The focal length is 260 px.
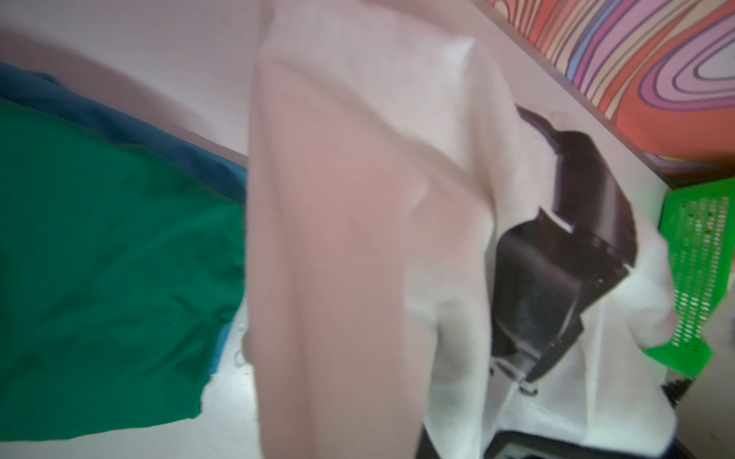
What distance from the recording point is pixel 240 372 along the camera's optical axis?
247mm

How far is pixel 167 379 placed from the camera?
18.9 cm

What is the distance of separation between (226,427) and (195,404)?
6.5 cm

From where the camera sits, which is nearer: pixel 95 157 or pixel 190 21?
pixel 95 157

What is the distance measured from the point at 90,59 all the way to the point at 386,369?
299 millimetres

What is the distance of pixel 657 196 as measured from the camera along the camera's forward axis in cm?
50.2

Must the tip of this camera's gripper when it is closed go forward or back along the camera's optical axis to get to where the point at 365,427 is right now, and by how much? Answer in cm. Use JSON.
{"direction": "back", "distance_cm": 3.2}

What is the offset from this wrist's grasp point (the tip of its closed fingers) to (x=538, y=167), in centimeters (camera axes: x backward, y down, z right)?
(-0.4, -7.2, 6.5)

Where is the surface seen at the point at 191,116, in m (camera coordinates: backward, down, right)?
(-0.223, -0.089, -0.155)

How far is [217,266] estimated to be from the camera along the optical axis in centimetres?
19.3

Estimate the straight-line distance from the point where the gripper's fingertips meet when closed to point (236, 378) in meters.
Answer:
0.21

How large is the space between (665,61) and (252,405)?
653 millimetres

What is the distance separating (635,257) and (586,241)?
2.3 centimetres

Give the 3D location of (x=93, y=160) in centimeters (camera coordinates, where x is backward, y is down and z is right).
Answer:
(-15.4, -3.6, -16.5)

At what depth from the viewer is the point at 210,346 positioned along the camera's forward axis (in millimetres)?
204

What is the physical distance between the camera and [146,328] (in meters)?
0.18

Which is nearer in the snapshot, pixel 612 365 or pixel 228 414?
pixel 612 365

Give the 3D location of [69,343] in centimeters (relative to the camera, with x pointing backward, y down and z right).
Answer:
(-17.0, 7.3, -19.8)

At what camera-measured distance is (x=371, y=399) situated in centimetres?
6.5

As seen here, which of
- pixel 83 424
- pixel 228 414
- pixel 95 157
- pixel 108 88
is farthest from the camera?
pixel 228 414

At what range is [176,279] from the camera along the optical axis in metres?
0.18

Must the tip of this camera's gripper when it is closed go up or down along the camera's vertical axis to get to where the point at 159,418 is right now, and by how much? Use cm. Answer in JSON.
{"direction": "down", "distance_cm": 8.8}

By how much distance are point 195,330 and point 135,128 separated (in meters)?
0.15

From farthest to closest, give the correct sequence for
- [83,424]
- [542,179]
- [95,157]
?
[83,424]
[95,157]
[542,179]

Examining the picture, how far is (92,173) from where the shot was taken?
15.5 centimetres

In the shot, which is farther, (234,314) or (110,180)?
(234,314)

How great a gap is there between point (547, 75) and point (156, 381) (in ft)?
1.83
